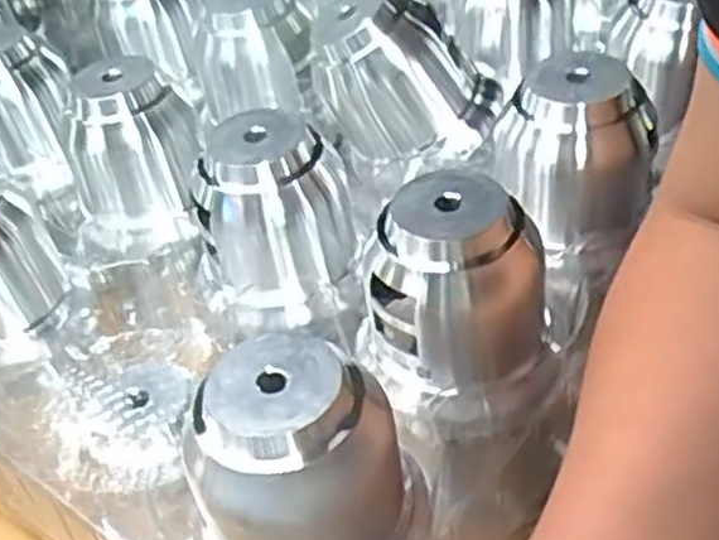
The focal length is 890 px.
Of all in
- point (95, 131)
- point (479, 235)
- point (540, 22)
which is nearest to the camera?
point (479, 235)

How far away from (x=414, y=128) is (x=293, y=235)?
0.347ft

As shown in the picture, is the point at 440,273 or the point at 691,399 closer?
the point at 691,399

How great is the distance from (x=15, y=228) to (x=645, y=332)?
0.979 feet

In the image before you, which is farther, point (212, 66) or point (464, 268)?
point (212, 66)

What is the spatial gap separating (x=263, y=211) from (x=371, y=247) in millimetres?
54

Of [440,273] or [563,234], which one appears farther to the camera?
[563,234]

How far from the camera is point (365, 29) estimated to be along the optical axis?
0.44 m

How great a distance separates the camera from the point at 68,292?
1.520ft

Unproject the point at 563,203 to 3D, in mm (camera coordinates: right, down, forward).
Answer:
(96, -31, 421)

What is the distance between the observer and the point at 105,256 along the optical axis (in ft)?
1.63

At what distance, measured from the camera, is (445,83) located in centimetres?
46.4

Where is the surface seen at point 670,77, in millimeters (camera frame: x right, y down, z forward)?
(162, -100, 473)

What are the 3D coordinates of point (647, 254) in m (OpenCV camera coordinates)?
(0.106, -0.006, 0.328)

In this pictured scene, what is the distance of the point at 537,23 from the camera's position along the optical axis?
52.8cm

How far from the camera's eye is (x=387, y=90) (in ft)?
1.49

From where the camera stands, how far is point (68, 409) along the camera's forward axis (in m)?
0.41

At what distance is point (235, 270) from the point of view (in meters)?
0.42

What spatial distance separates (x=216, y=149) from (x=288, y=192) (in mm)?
40

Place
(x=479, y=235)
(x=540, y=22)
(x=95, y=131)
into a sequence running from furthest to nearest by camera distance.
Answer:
(x=540, y=22)
(x=95, y=131)
(x=479, y=235)

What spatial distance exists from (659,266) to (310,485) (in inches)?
5.73

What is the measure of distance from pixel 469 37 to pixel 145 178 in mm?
211

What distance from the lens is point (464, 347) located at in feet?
1.17
